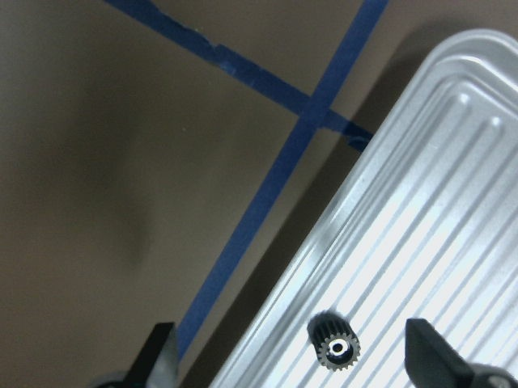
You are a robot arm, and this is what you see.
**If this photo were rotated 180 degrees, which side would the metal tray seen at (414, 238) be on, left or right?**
Left.

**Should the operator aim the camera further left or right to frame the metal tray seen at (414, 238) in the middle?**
Right.

